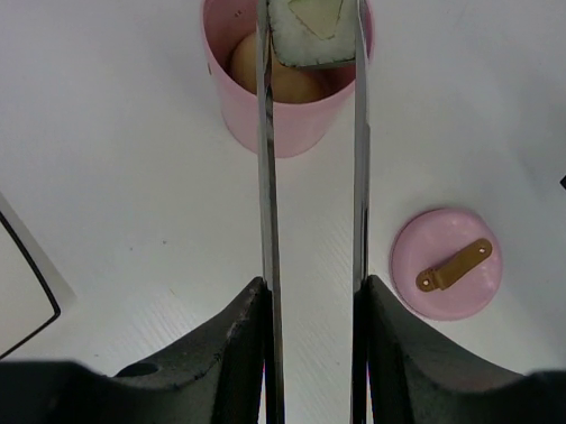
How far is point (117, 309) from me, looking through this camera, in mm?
399 mm.
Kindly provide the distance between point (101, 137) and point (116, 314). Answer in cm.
15.9 cm.
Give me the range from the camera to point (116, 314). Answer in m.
0.399 m.
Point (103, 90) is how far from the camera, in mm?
412 mm.
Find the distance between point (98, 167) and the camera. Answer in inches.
16.0 in.
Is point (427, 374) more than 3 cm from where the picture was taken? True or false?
True.
